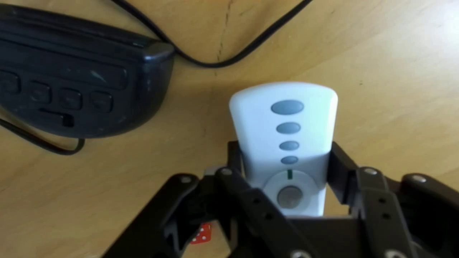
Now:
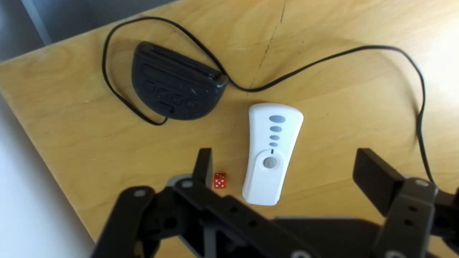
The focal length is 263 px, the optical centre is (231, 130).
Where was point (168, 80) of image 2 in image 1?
[40, 61]
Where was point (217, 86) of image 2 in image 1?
[144, 58]
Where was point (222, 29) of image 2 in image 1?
out of view
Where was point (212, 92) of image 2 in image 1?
[138, 73]
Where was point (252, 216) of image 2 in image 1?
on the gripper
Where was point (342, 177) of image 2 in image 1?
hidden
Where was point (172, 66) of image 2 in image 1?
[43, 31]
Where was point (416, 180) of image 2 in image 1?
on the gripper
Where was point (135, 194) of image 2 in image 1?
on the gripper
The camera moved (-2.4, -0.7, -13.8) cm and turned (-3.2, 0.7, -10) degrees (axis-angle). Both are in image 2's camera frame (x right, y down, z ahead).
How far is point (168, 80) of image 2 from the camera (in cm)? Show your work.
Same point in image 1: (40, 61)
Lens distortion: small
Without the rotation = (40, 61) rotated by (3.2, -0.7, 10) degrees = (48, 11)
Disparity in x = 48 − 168 = -120 px
Pixels from centre = 48 − 231 = -183 px
Depth = (focal length × move right − pixels from centre × move ahead) ÷ disparity = (263 × (-2.4) − (-183) × (-13.8)) ÷ (-120) = (-631.2 − 2525.4) ÷ (-120) = -3156.6 ÷ (-120) = 26.3 cm
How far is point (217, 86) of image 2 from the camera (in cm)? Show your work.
Same point in image 1: (144, 58)
Lens distortion: small
Without the rotation = (144, 58) rotated by (3.2, -0.7, 10) degrees = (154, 27)
Disparity in x = 154 − 217 = -63 px
Pixels from centre = 154 − 231 = -77 px
Depth = (focal length × move right − pixels from centre × move ahead) ÷ disparity = (263 × (-2.4) − (-77) × (-13.8)) ÷ (-63) = (-631.2 − 1062.6) ÷ (-63) = -1693.8 ÷ (-63) = 26.9 cm
